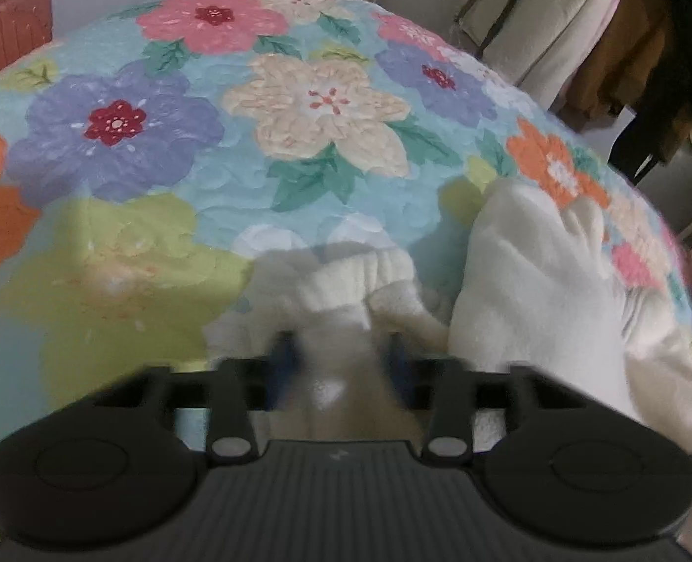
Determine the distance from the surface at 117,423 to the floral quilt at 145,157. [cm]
It comes to 20.4 cm.

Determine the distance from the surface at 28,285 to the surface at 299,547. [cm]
It comes to 19.2 cm.

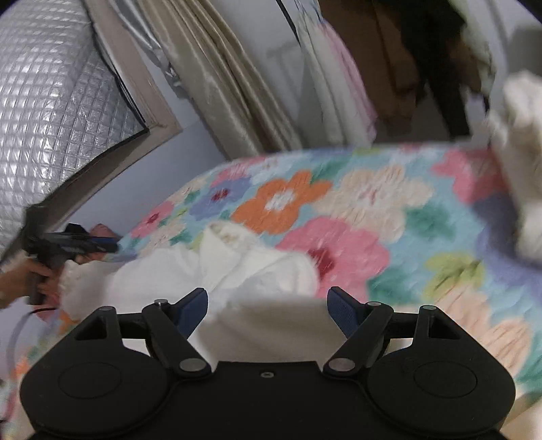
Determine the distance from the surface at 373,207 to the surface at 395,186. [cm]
It comes to 5.6 cm.

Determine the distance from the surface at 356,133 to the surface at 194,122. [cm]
It comes to 91.5 cm.

